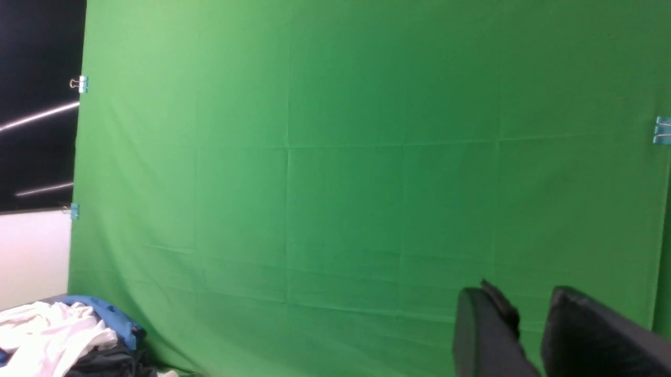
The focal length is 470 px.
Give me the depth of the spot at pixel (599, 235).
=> 57.7 centimeters
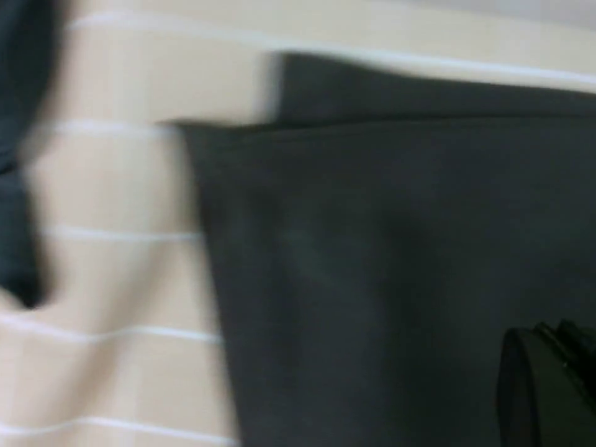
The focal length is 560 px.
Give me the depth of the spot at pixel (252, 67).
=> 21.1 centimeters
